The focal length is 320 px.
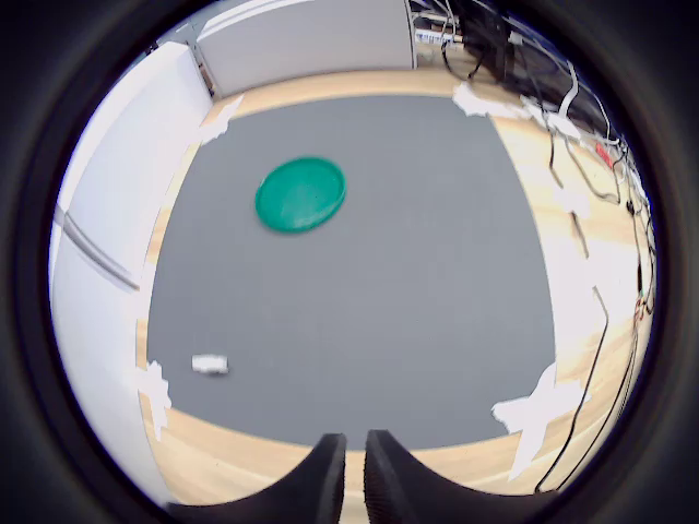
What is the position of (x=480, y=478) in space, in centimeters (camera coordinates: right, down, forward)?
(10.3, 16.9, 15.6)

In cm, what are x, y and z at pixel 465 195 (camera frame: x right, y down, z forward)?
(10.0, -6.6, 25.1)

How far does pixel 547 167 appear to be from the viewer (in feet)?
0.834

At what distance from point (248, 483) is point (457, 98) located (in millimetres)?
493

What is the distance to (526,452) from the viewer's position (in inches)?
6.07

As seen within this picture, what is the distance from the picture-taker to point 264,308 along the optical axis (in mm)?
238

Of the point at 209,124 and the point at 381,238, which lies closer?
the point at 381,238

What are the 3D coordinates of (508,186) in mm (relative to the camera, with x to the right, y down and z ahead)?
(150, -82, 250)

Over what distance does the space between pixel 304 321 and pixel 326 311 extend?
0.060ft

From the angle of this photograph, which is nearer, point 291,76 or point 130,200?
point 130,200

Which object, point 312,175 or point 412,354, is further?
point 312,175

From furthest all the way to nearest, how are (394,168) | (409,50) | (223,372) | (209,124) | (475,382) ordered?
(209,124) → (409,50) → (394,168) → (223,372) → (475,382)

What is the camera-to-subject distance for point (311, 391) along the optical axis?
0.685 feet

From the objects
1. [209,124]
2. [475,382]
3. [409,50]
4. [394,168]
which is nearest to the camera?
[475,382]

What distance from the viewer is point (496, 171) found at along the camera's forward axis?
0.846 feet

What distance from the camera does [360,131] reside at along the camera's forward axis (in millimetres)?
300

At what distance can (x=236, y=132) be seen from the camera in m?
0.340

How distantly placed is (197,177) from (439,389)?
0.346 meters

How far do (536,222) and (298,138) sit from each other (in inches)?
10.42

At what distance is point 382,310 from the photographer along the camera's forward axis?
0.224m

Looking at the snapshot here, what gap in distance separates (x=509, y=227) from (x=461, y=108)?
0.179 meters

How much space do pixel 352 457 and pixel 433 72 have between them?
0.489m

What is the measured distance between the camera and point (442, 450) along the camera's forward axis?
0.176 metres
